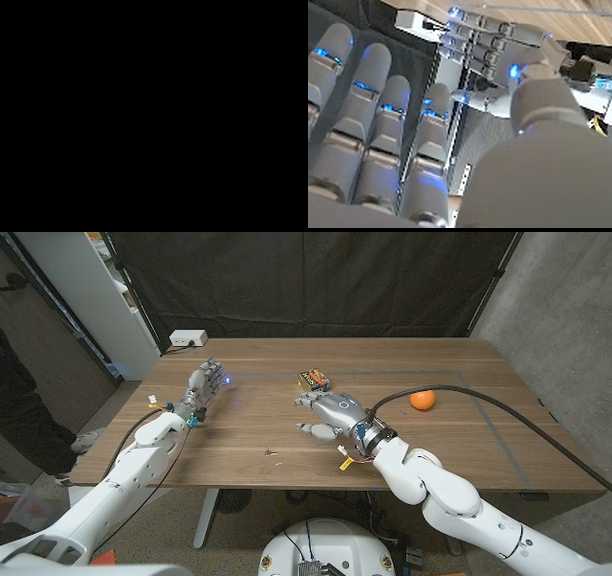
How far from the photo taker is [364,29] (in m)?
0.91

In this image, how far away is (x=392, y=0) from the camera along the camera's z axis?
812mm

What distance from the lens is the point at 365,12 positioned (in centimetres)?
90.1

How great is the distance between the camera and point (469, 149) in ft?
7.09

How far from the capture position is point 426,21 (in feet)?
2.93

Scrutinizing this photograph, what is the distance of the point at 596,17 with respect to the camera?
0.57m
